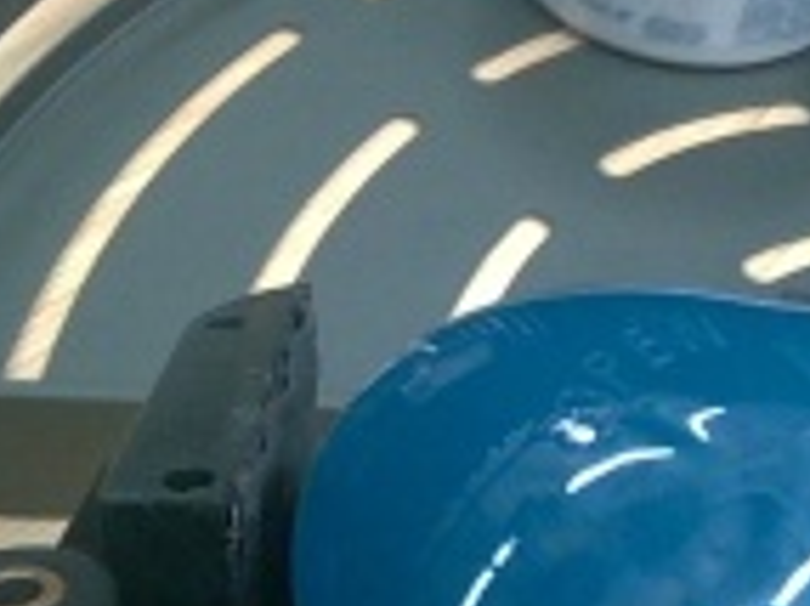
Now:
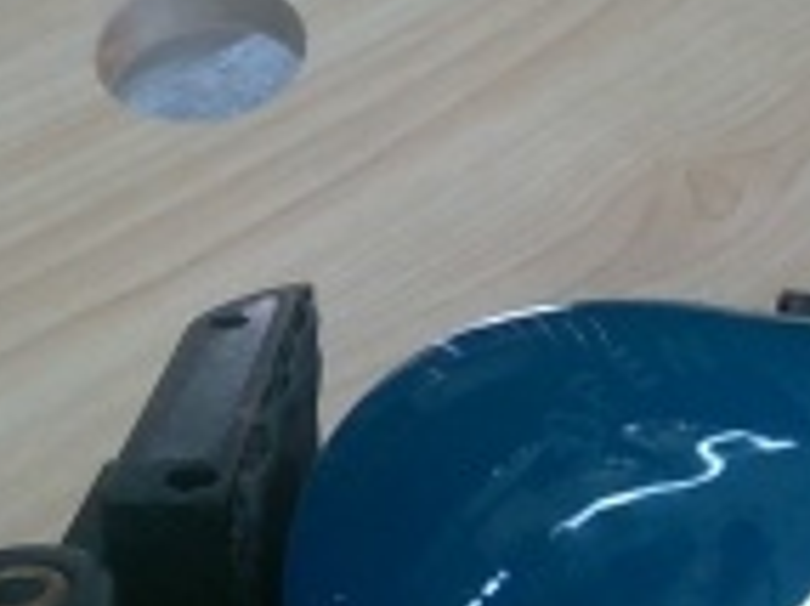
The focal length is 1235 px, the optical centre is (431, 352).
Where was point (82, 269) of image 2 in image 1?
out of view
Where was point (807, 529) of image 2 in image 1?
on the gripper
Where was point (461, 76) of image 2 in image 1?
out of view
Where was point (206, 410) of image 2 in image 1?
on the gripper
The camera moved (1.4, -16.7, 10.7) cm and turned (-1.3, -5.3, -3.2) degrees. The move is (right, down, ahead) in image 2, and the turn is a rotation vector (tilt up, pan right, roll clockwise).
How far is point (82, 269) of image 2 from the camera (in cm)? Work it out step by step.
Match in image 1: out of view, so can't triangulate
Estimated depth ≈ 25.7 cm
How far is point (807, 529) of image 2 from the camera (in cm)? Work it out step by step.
Match in image 1: it moves with the camera, so can't triangulate
Estimated depth ≈ 7.4 cm
